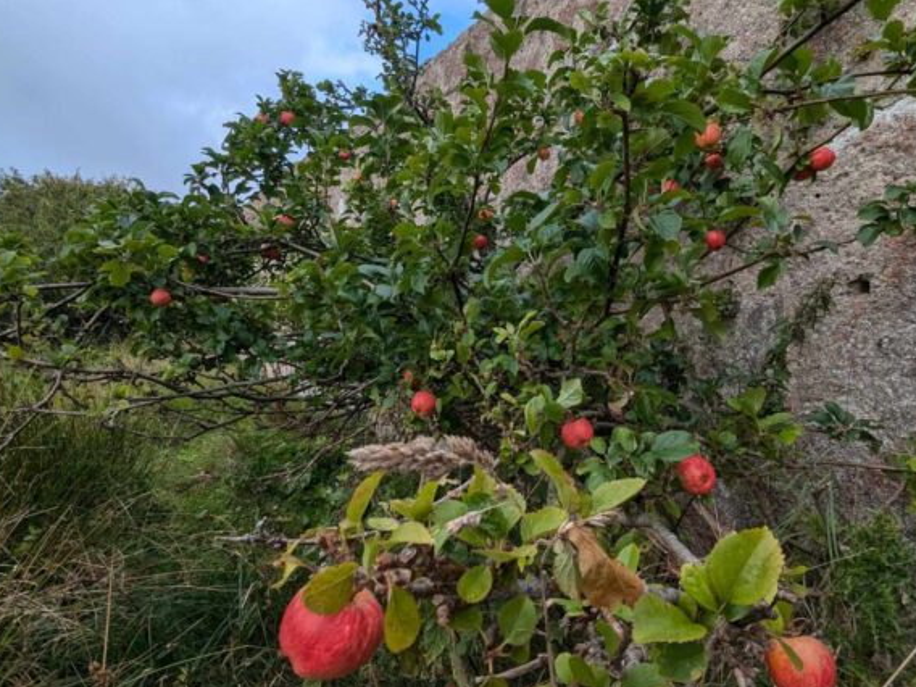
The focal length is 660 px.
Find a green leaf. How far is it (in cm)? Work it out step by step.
Pixel: (745, 566)
Opposite edges: (716, 597), (774, 536)
Size in the image = √((774 − 716)² + (597 − 536)²) = 84 px
True size ≈ 5.0 cm
Distance = focal length × true size ÷ size in the image = 660 × 5.0 ÷ 84 = 39.3 cm
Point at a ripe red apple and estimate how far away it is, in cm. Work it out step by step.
Pixel: (331, 637)
Opposite edges: (279, 649), (383, 624)
Size in the image = √((383 − 279)² + (649 − 624)²) = 107 px
True size ≈ 7.3 cm
Distance = focal length × true size ÷ size in the image = 660 × 7.3 ÷ 107 = 45.0 cm
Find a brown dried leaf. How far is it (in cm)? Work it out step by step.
Pixel: (602, 573)
Opposite edges: (568, 529), (629, 605)
Size in the image = √((629 − 568)² + (605 − 529)²) = 97 px
True size ≈ 5.7 cm
Distance = focal length × true size ÷ size in the image = 660 × 5.7 ÷ 97 = 38.8 cm
